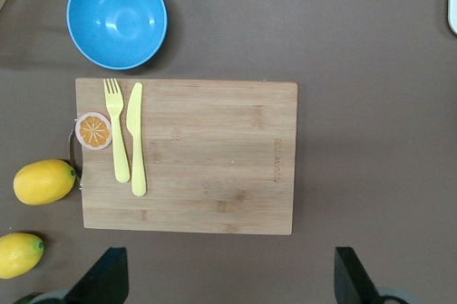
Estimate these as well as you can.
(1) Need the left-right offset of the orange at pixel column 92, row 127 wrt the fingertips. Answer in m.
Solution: 0.232 m to the left.
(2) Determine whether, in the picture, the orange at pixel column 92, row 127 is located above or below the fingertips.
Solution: Above.
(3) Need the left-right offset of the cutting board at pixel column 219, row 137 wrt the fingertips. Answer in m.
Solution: 0.041 m to the left.
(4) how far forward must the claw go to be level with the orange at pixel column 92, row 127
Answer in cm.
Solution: 36.3 cm.
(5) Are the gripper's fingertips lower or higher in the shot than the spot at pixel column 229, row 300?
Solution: Higher.
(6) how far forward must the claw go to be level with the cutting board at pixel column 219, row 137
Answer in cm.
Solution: 36.3 cm.
